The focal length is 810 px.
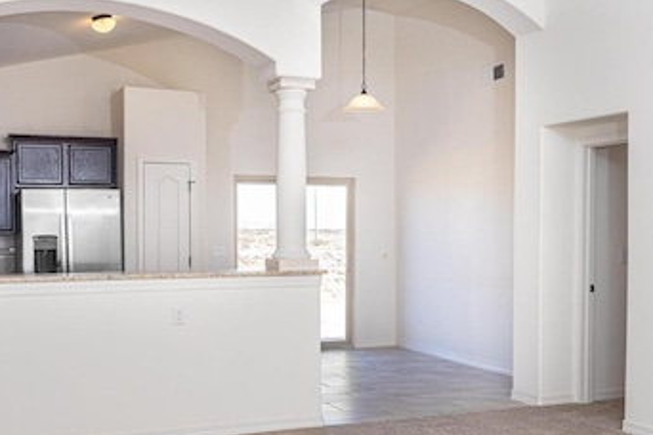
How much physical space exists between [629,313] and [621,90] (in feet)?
4.65

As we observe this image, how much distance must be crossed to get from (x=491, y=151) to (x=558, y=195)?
64.2 inches

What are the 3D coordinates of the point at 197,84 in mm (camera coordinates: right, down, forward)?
(-1307, -1337, 8250)

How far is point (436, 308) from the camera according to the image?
841 cm

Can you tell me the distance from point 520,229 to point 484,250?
1576 mm

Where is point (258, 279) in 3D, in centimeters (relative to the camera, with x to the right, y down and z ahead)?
(-44, 40, 521)

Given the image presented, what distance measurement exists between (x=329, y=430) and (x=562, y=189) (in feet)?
8.03

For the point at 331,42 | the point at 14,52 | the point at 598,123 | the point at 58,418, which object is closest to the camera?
the point at 58,418

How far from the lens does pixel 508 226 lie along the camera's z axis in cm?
734

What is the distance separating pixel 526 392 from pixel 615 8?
276 centimetres

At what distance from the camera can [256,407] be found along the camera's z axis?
5191 millimetres

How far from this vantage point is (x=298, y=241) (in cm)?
542

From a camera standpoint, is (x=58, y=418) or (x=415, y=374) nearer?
(x=58, y=418)

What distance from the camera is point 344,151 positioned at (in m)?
8.91

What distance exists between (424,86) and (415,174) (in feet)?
3.04

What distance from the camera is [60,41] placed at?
7134 millimetres

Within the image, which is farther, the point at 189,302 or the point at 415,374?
the point at 415,374

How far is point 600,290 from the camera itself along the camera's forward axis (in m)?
6.09

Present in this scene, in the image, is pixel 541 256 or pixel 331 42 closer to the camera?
pixel 541 256

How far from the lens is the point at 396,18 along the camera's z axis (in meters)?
9.03

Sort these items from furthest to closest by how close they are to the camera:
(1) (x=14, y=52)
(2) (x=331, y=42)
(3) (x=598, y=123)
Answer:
(2) (x=331, y=42), (1) (x=14, y=52), (3) (x=598, y=123)

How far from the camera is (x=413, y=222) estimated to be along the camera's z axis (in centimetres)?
881

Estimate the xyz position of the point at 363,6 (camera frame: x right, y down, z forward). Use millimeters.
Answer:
(369, -2122, 8327)
